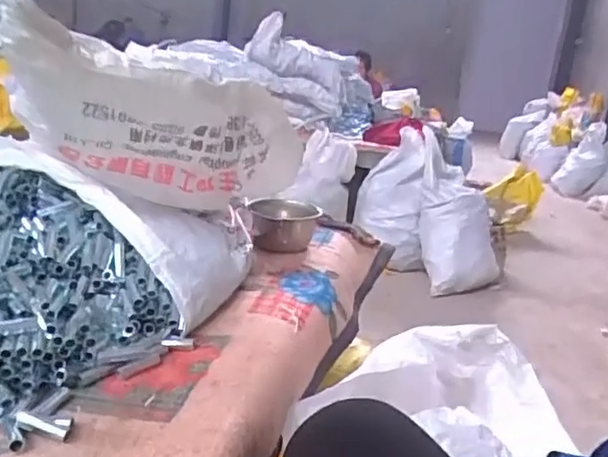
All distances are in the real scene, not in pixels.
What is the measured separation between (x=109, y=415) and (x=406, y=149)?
2.191 meters

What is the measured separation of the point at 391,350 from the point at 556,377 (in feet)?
4.182

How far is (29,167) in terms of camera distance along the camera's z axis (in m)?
0.711

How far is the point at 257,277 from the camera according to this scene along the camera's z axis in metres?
0.828

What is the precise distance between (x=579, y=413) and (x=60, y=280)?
146.7 centimetres

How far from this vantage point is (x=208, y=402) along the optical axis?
1.711 feet

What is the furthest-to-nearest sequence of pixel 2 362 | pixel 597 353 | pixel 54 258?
pixel 597 353 → pixel 54 258 → pixel 2 362

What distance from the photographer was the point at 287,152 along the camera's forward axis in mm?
801

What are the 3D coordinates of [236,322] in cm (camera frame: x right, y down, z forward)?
(-7.7, 10.7, 67.8)

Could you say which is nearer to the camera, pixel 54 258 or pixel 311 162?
pixel 54 258

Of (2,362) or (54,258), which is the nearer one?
(2,362)

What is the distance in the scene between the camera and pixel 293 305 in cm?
74.5

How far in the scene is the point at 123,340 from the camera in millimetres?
589

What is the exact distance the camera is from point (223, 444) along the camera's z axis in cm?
47.6

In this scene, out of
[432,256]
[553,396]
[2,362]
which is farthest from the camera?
[432,256]

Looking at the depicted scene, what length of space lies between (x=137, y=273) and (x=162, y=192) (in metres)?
0.117

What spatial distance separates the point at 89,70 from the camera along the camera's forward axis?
555 millimetres

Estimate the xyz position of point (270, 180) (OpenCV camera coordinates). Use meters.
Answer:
(-0.046, -0.066, 0.826)

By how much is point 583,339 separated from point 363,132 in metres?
1.344

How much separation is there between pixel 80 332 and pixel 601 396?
61.59 inches

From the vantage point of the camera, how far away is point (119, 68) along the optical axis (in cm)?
59.4

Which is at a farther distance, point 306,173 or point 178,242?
point 306,173

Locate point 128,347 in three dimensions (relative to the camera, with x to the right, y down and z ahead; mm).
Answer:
(-172, 116, 580)
